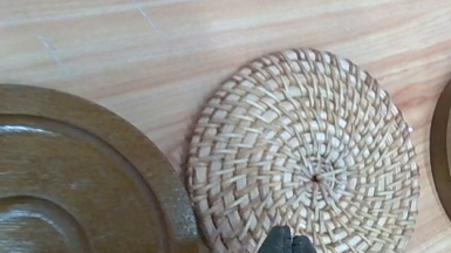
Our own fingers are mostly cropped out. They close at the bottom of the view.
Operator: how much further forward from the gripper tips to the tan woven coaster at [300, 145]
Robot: 5.0 cm
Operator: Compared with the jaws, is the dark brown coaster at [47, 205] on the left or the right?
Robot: left
